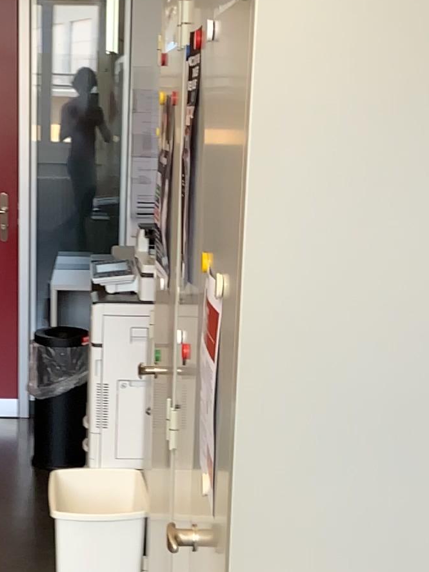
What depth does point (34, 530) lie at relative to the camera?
3.83 metres

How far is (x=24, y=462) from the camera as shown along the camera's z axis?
445 centimetres

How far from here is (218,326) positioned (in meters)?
1.25

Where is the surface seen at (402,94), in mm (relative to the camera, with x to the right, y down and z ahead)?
(183, -187, 1030)

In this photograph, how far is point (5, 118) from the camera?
4881 mm

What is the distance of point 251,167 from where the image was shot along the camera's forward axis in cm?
103

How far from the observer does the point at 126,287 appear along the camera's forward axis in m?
3.24

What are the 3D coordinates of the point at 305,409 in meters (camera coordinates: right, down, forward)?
(0.09, 0.13, 1.08)

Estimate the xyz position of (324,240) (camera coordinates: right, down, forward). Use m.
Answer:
(0.11, -0.05, 1.05)

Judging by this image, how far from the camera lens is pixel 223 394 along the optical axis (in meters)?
1.21

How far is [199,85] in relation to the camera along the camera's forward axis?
5.55 ft

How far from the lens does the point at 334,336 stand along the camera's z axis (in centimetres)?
107
